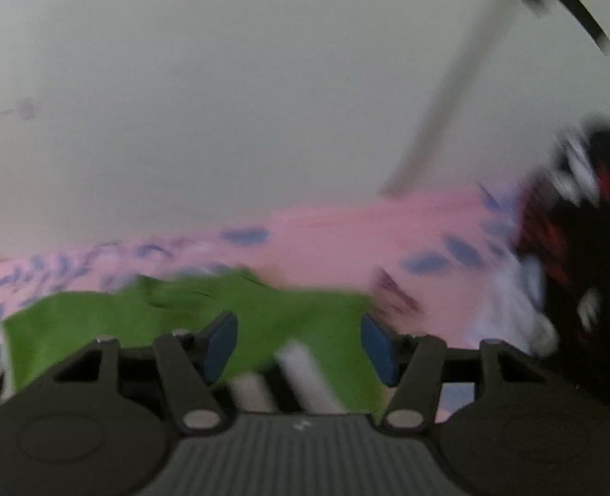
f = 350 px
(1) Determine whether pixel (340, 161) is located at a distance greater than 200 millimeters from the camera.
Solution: yes
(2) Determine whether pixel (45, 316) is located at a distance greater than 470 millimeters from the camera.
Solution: no
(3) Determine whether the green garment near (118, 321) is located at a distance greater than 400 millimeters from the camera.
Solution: no
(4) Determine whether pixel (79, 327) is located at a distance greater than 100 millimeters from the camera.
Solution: yes
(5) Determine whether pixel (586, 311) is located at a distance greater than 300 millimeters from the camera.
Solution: no
